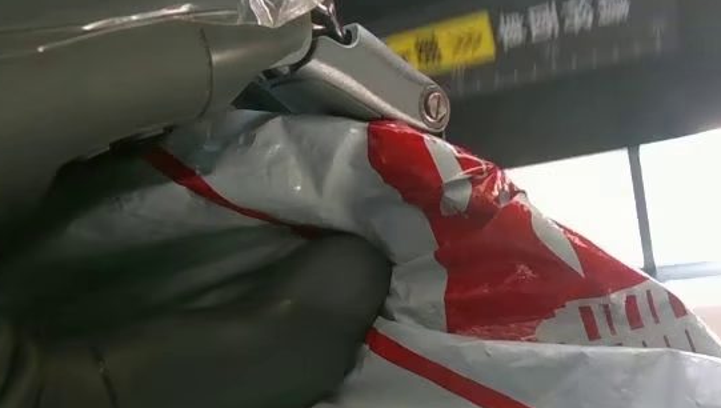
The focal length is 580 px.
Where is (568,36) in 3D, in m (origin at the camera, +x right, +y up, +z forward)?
(0.096, 0.077, 0.262)

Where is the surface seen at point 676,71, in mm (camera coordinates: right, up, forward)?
(143, 60, 251)

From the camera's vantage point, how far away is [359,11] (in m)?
0.29

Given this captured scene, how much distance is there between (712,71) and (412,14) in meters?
0.14

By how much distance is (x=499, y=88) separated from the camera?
0.930 ft

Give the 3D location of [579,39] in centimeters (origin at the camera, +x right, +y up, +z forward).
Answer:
(10.1, 7.6, 26.0)

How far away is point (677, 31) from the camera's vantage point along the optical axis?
244 millimetres

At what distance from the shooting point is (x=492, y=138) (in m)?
0.30

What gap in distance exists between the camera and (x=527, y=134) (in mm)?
289

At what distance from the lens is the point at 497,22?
0.885 feet

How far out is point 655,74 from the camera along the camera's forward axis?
0.26 m

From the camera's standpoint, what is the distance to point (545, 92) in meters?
0.28

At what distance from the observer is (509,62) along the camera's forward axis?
0.28m
